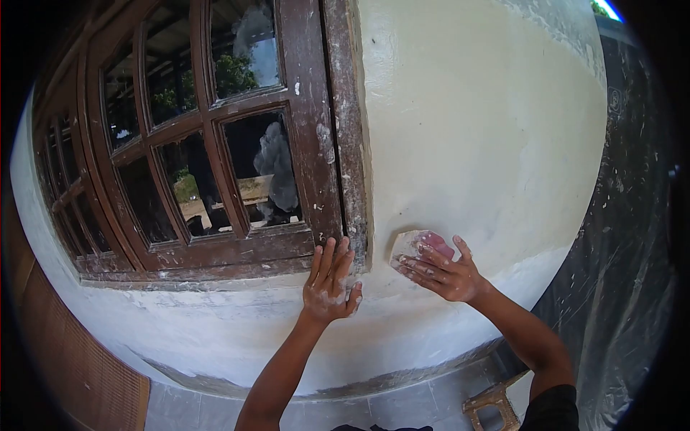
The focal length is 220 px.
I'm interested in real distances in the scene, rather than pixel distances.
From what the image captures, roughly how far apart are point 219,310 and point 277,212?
281 millimetres

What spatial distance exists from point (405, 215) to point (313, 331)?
0.26 meters

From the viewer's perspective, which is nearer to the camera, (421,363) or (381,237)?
(381,237)

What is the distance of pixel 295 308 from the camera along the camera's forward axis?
0.43 meters

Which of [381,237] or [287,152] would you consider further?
[381,237]

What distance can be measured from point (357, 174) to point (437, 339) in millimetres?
669

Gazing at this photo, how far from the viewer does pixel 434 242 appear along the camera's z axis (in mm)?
316

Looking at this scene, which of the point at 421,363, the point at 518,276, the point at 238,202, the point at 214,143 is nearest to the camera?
the point at 214,143

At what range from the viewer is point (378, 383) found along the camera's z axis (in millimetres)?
877

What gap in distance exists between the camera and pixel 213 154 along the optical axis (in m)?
0.28

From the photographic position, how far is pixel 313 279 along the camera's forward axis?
369 millimetres

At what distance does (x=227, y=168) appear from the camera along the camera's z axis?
30.4 cm

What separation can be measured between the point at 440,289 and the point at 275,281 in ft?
0.99

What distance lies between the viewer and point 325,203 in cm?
35.3

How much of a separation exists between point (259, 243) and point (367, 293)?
23.9 centimetres

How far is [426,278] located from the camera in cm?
33.0

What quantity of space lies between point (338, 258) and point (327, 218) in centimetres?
6.9

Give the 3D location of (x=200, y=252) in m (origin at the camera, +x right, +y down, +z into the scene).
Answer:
(-0.287, 0.063, 0.370)

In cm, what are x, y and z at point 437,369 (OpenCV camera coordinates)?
(51.4, 82.7, 94.0)

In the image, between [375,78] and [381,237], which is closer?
[375,78]

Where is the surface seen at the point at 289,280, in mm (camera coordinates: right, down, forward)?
(-107, 116, 408)

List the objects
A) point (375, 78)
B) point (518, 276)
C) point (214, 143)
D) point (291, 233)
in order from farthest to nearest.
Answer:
point (518, 276), point (291, 233), point (214, 143), point (375, 78)

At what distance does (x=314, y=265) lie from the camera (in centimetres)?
36.9
